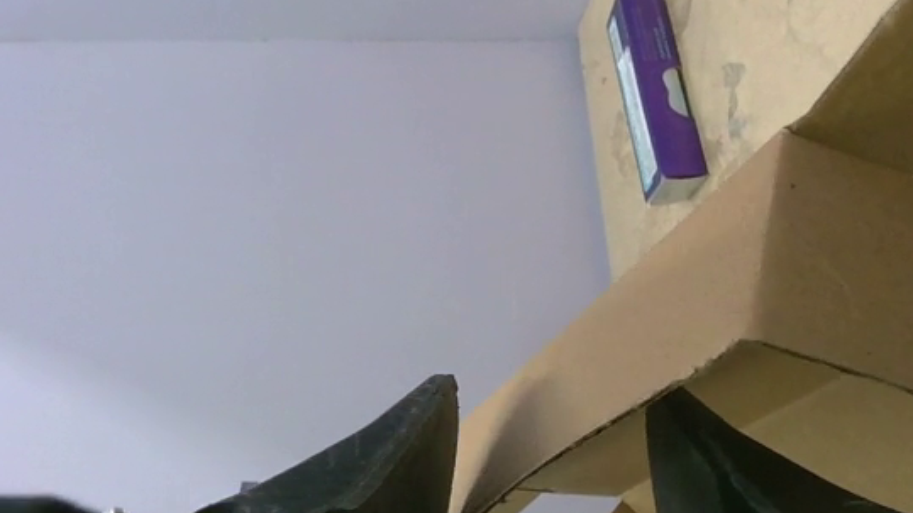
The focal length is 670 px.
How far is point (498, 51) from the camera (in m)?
0.863
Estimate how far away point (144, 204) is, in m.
0.741
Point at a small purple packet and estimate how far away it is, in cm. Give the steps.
Pixel: (668, 149)
Endpoints: (624, 100), (684, 87)
Apparent span = √((684 − 624)² + (100 − 87)²) = 61 px
Real span ≈ 5.2 cm
Depth = focal length × real span ÷ apparent span = 670 × 5.2 ÷ 61 = 57.1 cm
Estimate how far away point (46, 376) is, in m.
0.693
